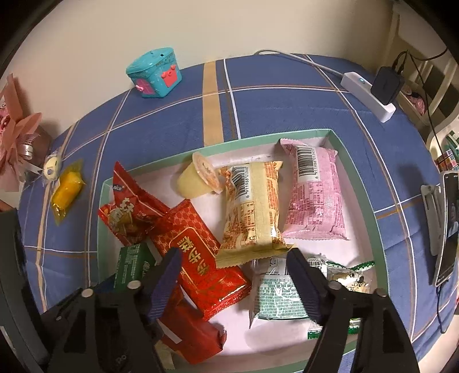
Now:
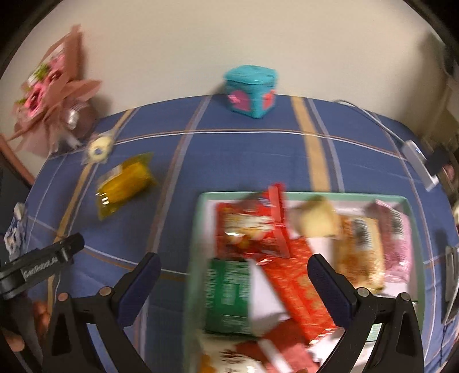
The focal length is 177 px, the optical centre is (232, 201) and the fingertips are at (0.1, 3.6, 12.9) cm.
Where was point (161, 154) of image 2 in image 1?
[89, 158]
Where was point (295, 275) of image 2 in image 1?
[175, 239]
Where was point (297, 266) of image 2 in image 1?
[178, 230]
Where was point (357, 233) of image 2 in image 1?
[234, 182]
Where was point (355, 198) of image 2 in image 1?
[250, 144]
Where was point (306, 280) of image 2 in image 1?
[188, 242]
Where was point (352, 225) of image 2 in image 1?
[232, 175]
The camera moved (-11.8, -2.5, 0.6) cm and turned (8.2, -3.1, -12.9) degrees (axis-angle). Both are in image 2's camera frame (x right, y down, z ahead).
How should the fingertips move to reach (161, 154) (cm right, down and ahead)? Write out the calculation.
Same point in image 1: (89, 158)
Lens distortion: too large to triangulate
Depth by eye ≈ 27.0 cm
Right of the camera ≈ -11.9 cm
Down from the camera ≈ -7.8 cm
Offset = (right, down, depth) − fingertips = (-11.9, -7.8, 27.0) − (0.1, 3.6, 12.9) = (-12.0, -11.4, 14.1) cm
Between the fingers? no
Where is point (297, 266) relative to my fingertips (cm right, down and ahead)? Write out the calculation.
Same point in image 1: (178, 230)
Lens distortion: too large to triangulate
Depth by eye ≈ 16.1 cm
Right of the camera ≈ 6.6 cm
Down from the camera ≈ 6.6 cm
Offset = (right, down, depth) − fingertips = (6.6, 6.6, 16.1) − (0.1, 3.6, 12.9) = (6.5, 3.0, 3.2) cm
Between the fingers? no
